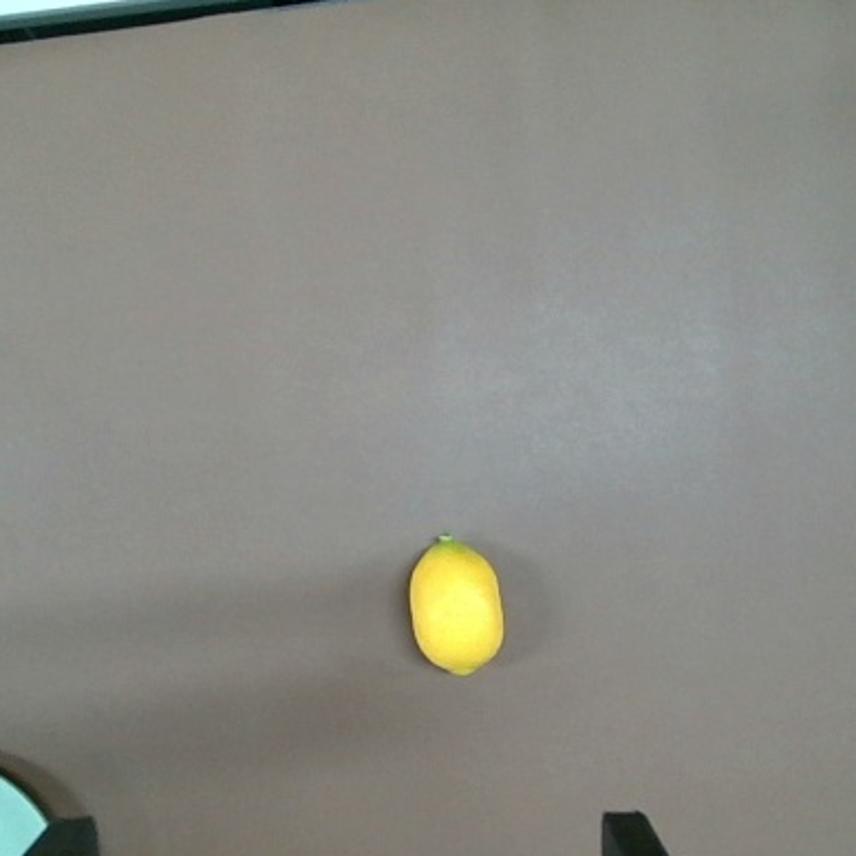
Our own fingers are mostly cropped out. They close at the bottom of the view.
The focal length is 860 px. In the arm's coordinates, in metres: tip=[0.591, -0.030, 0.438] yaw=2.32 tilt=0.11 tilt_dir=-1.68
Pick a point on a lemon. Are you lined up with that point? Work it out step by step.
Lemon: at (455, 594)
Spot straight below the gripper: (430, 587)
Offset right in the image ≈ 0.016 m
Offset up in the image ≈ -0.004 m
Image right, in the arm's axes = (cos(yaw), sin(yaw)) = (cos(2.32), sin(2.32)) = (-0.681, 0.732)
Image up, in the arm's axes = (-sin(yaw), cos(yaw)) = (-0.732, -0.681)
Move = offset right × image right + offset up × image up = 0.016 × (-0.681, 0.732) + (-0.004) × (-0.732, -0.681) = (-0.008, 0.014) m
New position = tip + move = (0.591, -0.030) + (-0.008, 0.014) = (0.583, -0.016) m
Length of the move = √((-0.008)² + 0.014²) = 0.016 m
Lined up (within 0.02 m)? 0.016 < 0.02, so yes
